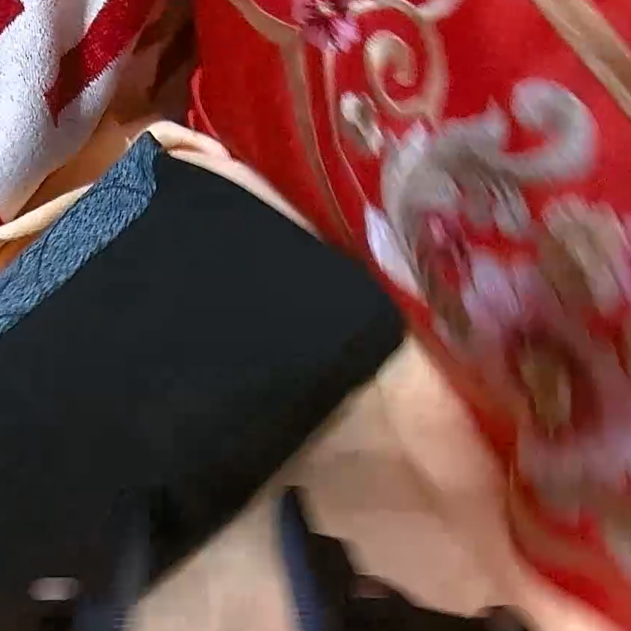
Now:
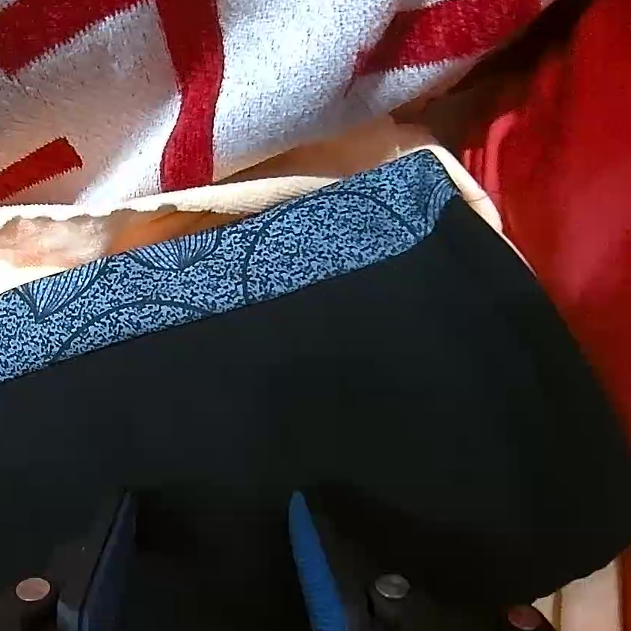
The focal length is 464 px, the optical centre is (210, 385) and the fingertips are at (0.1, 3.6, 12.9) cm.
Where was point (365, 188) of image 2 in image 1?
[108, 181]
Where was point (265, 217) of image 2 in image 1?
[46, 233]
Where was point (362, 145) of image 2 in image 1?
[100, 151]
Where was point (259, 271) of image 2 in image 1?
[46, 272]
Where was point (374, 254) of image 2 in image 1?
[120, 224]
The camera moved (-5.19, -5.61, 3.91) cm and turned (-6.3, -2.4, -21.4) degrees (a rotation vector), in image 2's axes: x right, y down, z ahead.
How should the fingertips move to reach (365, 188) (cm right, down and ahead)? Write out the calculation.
In image 1: (108, 181)
Lens distortion: too large to triangulate
Depth ≈ 14.4 cm
Right of the camera ≈ 5.4 cm
Down from the camera ≈ -6.9 cm
Offset = (right, down, depth) - fingertips = (5.4, -6.9, 14.4) - (0.1, 3.6, 12.9) = (5.3, -10.5, 1.5) cm
If I closed now, would that point be between the fingertips? no
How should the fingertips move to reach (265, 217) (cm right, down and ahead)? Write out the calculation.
In image 1: (46, 233)
Lens distortion: too large to triangulate
Depth ≈ 14.8 cm
Right of the camera ≈ 1.9 cm
Down from the camera ≈ -5.7 cm
Offset = (right, down, depth) - fingertips = (1.9, -5.7, 14.8) - (0.1, 3.6, 12.9) = (1.8, -9.3, 1.9) cm
If I closed now, would that point be between the fingertips? no
